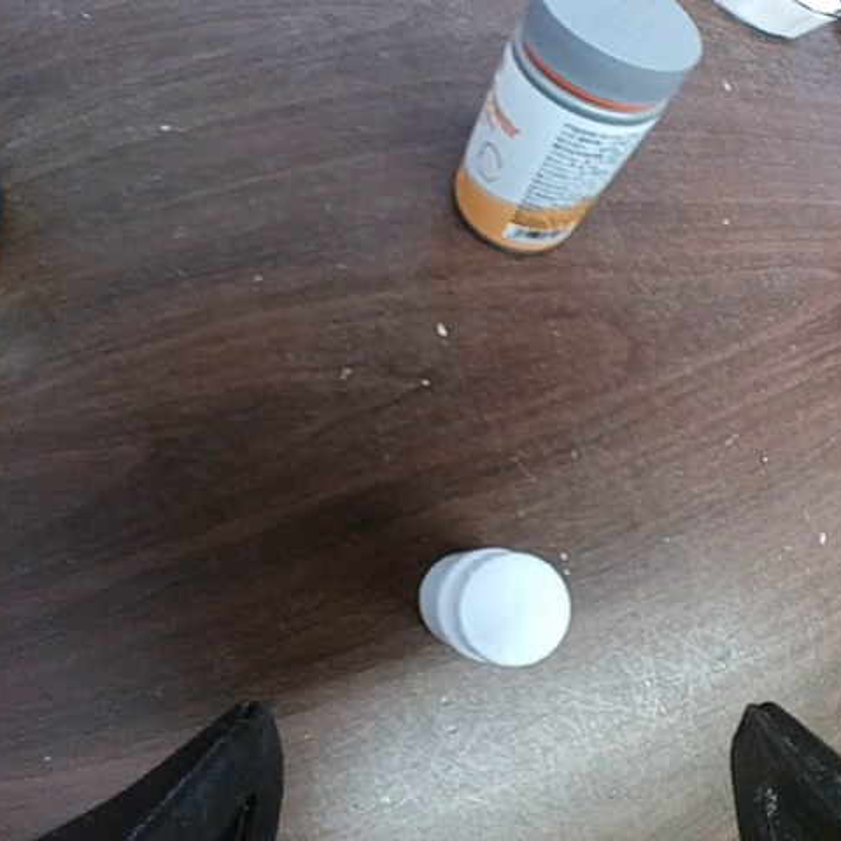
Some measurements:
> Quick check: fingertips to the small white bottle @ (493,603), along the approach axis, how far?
4.8 centimeters in the pointing direction.
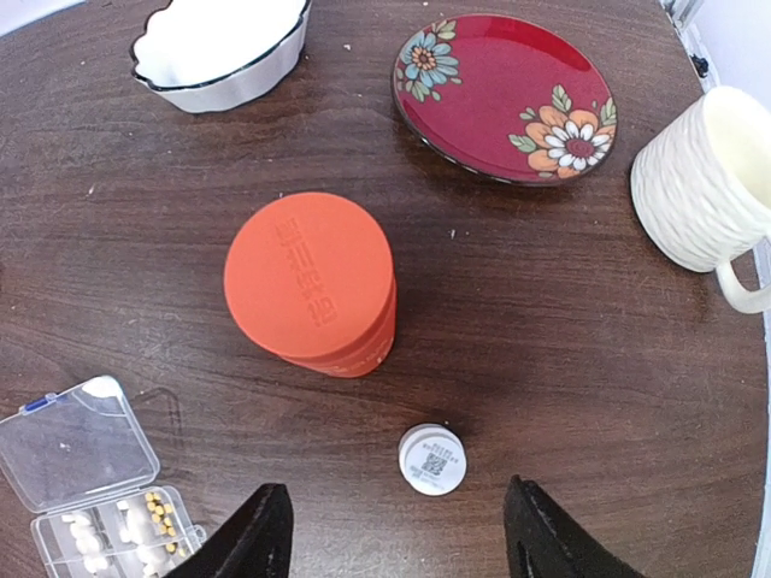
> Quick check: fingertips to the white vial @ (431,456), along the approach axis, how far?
5.2 centimeters in the pointing direction.
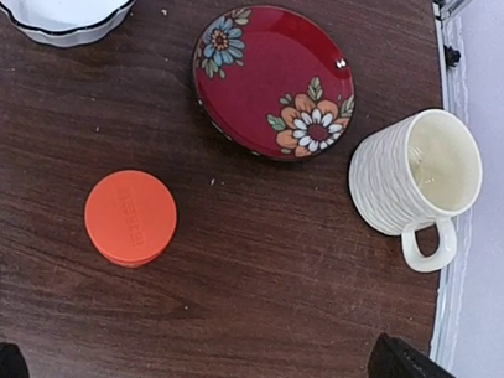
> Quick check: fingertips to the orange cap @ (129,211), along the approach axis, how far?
13.3 centimeters in the pointing direction.
